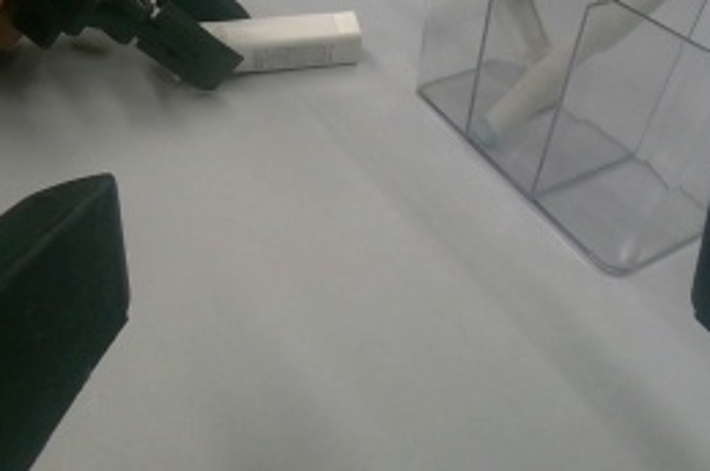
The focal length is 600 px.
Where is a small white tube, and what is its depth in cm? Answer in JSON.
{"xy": [300, 39], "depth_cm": 28.1}
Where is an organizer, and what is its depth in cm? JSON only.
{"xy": [694, 53], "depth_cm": 14.7}
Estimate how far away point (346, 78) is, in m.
0.29
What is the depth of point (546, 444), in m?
0.15
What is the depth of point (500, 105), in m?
0.22
